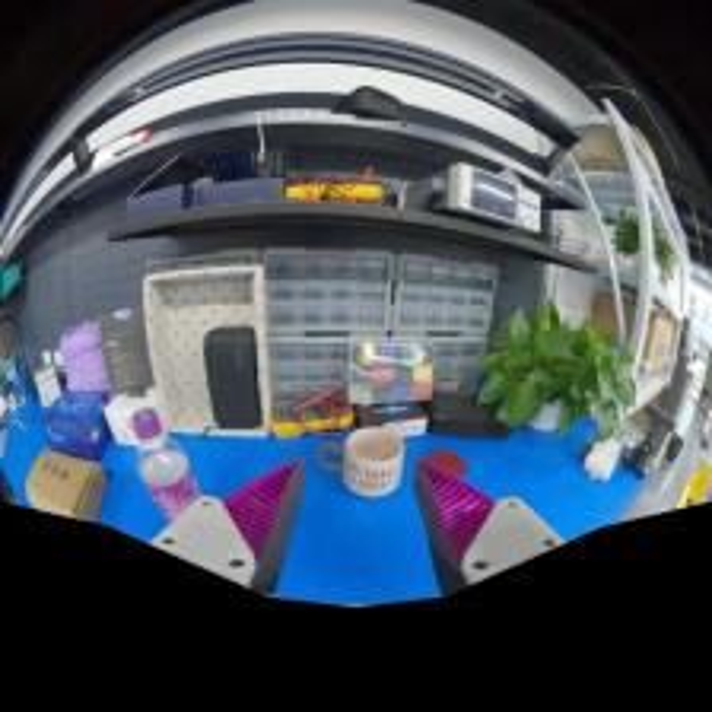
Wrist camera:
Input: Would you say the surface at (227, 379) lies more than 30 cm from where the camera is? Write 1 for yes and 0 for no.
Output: 1
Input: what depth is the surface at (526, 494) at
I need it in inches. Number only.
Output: 16
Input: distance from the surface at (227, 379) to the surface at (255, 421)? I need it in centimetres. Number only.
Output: 11
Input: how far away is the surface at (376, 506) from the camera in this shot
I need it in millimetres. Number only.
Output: 400
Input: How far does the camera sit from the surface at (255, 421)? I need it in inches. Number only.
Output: 21
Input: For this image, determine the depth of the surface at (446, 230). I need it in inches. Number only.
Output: 19
